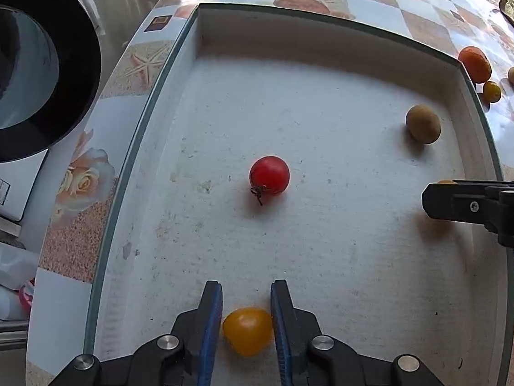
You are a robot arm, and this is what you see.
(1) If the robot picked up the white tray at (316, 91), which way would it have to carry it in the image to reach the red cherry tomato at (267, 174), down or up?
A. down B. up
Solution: A
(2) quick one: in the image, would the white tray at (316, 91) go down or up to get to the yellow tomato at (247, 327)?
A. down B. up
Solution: A
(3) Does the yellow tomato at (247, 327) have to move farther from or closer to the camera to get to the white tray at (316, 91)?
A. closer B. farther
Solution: B
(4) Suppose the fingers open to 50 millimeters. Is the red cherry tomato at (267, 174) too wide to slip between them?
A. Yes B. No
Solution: B
